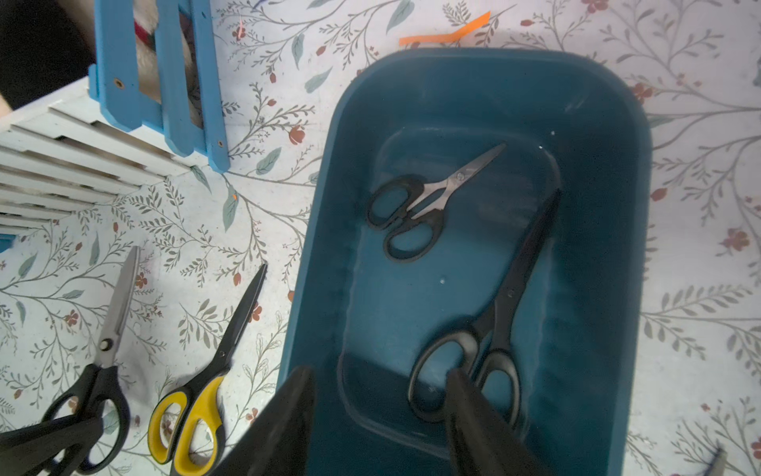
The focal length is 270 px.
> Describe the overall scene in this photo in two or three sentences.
A dark teal plastic bin sits on a white surface printed with leafy vines and small reddish flowers, and it holds a small pair of scissors and a larger dark pair. Two more pairs of scissors lie to the left of the bin, one of them with yellow and black handles. Dark gripper fingers reach in from the bottom edge, and a white slatted object with blue parts is at the upper left.
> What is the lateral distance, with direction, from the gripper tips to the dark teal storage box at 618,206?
right by 12.8 cm
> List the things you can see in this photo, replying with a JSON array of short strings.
["dark teal plastic bin", "small scissors with black handles", "large dark scissors", "scissors with yellow and black handles", "scissors with black handles and grey blades", "white slatted object with blue parts", "small orange object", "floral-patterned surface", "dark gripper fingers"]
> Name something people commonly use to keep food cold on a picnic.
A cooler with ice packs
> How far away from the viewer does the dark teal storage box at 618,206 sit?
roughly 14.2 cm
